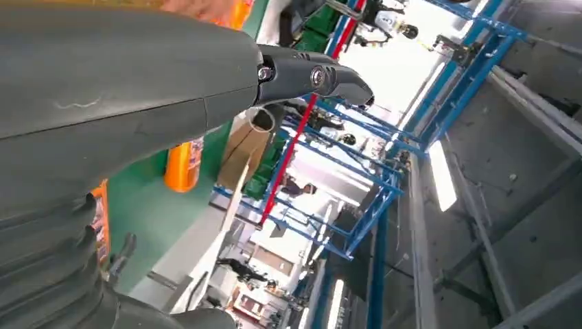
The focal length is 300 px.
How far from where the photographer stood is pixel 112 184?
0.591 meters
